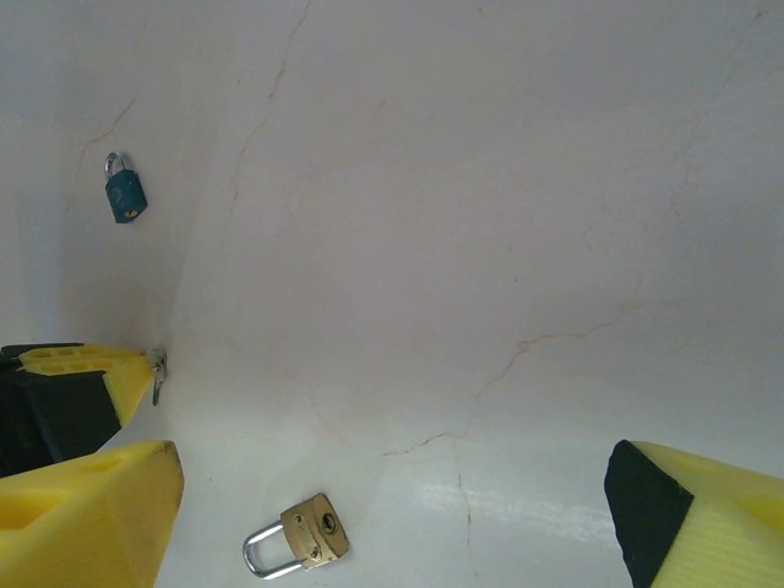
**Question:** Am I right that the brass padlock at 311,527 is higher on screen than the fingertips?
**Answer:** No

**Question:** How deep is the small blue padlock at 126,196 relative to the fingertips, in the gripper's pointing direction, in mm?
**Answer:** Approximately 212 millimeters

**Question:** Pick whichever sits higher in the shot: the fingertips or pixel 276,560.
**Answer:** The fingertips

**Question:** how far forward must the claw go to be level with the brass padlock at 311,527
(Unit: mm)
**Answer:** Approximately 83 millimeters

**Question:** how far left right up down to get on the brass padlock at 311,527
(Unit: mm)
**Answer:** Left by 39 millimeters, then down by 127 millimeters

